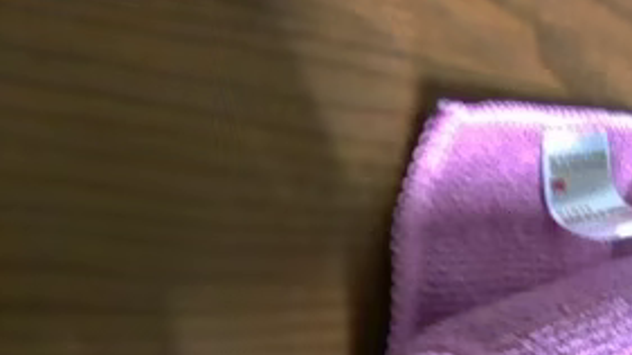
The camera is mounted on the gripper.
depth of the point at x=453, y=180
(A) 5 cm (B) 14 cm (C) 8 cm

B

What's the depth of the point at x=412, y=160 in this frame?
(A) 28 cm (B) 14 cm (C) 3 cm (D) 7 cm

B

How much distance separates the camera from the point at x=576, y=57?
(A) 11 cm (B) 17 cm

B

Range to the point at x=120, y=212?
(A) 35 cm (B) 10 cm (C) 19 cm (D) 65 cm

B

